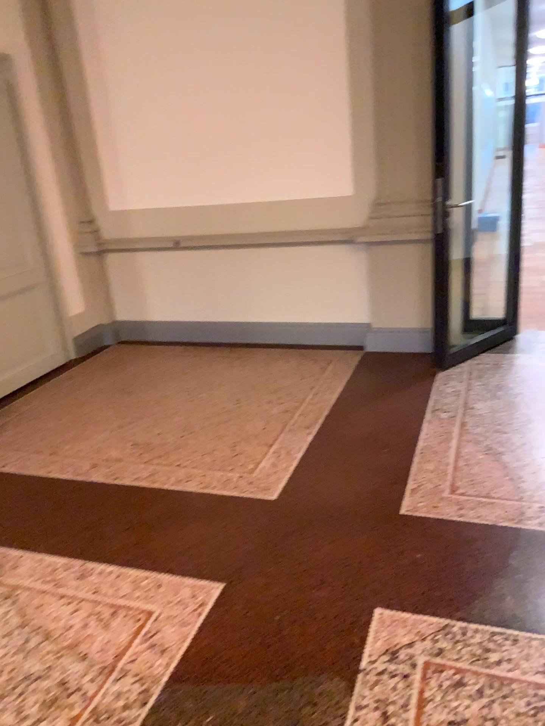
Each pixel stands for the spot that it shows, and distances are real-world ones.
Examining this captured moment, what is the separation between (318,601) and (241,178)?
3.27 meters

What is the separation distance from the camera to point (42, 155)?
15.1ft

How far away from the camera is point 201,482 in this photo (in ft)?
9.69

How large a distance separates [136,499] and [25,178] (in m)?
2.81

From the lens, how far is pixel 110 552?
8.08ft

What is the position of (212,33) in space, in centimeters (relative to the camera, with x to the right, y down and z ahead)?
(-41, -229, 418)

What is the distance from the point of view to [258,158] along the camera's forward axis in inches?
173

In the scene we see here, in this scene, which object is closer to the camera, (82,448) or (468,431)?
(468,431)

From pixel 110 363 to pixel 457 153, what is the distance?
2.96 meters

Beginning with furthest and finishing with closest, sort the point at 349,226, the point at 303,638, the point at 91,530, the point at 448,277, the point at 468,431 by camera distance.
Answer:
the point at 349,226 > the point at 448,277 > the point at 468,431 > the point at 91,530 > the point at 303,638

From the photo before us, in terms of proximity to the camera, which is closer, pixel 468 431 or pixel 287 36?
pixel 468 431

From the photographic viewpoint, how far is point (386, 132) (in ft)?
13.0

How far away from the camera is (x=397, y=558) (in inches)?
89.2

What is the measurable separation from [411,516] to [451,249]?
2.15 metres

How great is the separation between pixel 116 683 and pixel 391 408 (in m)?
2.16

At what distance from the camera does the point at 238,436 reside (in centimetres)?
338

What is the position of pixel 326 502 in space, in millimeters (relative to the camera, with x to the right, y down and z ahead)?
(239, 614, 2679)

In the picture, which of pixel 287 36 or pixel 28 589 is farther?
pixel 287 36

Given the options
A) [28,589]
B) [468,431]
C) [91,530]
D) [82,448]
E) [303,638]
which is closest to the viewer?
[303,638]

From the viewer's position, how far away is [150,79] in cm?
443

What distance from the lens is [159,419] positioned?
3.68 meters

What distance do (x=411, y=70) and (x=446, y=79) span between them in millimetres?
327

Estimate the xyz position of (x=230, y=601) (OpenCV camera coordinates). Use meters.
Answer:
(-0.15, 0.84, 2.14)
